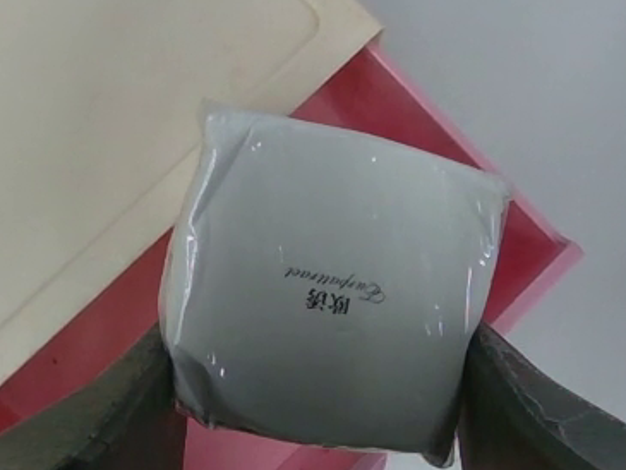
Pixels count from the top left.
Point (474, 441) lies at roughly 12 cm from the camera.
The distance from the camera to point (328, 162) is 12 cm.
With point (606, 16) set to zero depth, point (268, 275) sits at -31 cm.
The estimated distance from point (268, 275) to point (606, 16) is 38 cm.
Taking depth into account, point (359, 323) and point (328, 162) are 3 cm apart.
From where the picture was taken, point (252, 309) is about 12 cm away.
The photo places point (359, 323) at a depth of 12 cm.
